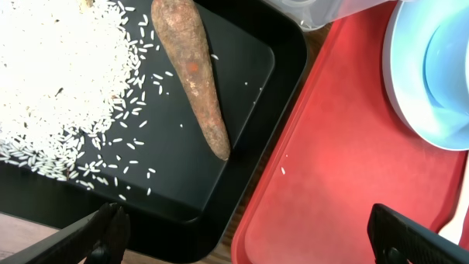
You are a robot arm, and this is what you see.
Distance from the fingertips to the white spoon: 30 centimetres.
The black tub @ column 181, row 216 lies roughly 13 centimetres from the fingertips.
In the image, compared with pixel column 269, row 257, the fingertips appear higher.
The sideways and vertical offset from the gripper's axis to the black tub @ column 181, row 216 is 5 centimetres to the left and 9 centimetres down.
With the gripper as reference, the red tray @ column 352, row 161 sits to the right.
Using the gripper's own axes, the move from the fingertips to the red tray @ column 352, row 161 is 10 centimetres to the right, 6 centimetres down and 13 centimetres forward.
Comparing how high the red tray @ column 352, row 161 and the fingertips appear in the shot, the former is higher.
